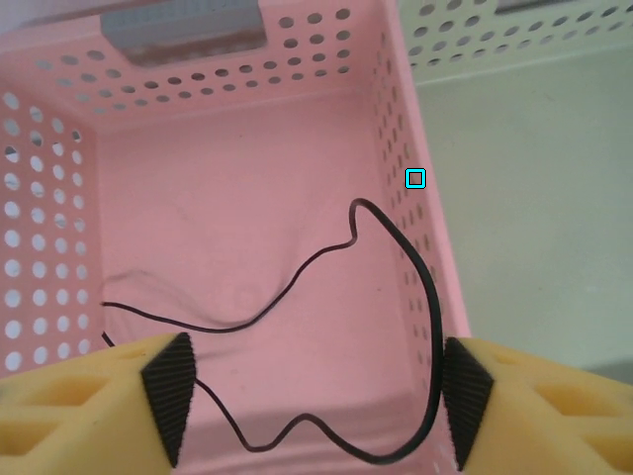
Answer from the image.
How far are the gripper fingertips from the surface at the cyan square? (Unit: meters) 0.111
